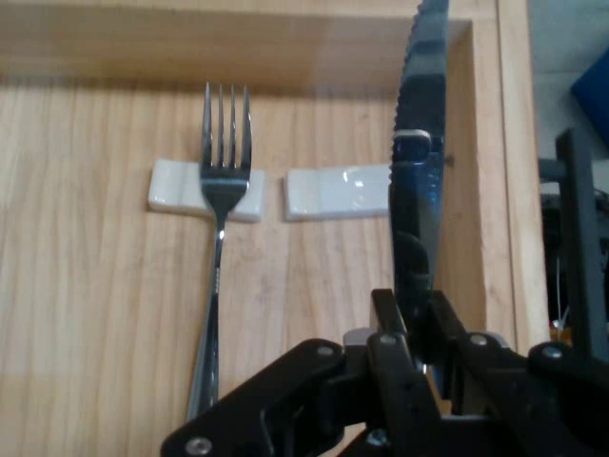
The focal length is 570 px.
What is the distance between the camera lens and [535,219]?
0.304 m

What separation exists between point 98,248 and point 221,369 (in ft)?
0.369

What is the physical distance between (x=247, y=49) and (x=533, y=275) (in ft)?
0.705

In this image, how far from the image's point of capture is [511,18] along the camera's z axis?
0.330 m

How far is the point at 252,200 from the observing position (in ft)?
1.224

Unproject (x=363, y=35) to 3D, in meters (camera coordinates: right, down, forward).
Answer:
(0.035, -0.115, 0.346)

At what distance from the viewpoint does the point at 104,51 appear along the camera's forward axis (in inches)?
14.46

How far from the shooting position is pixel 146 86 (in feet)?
1.327

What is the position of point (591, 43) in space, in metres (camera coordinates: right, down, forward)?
(0.614, -0.397, 1.247)

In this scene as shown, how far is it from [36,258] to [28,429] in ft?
0.345

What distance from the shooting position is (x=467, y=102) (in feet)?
1.082

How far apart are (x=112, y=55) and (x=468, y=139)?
0.229 metres

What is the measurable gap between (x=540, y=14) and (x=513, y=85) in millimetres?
1071

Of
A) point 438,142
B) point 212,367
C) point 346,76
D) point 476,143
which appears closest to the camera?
point 438,142

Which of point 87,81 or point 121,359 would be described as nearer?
point 121,359

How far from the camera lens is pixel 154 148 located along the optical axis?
1.297 feet

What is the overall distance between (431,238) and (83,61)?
0.974 ft

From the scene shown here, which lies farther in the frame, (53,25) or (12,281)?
(12,281)

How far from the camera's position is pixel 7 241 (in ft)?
1.235

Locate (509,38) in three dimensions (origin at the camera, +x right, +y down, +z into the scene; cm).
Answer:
(11.5, -10.7, 32.7)

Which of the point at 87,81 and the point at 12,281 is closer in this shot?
the point at 12,281

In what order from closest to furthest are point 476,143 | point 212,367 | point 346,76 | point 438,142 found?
point 438,142 → point 476,143 → point 212,367 → point 346,76

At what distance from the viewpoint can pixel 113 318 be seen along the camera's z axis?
0.368 m
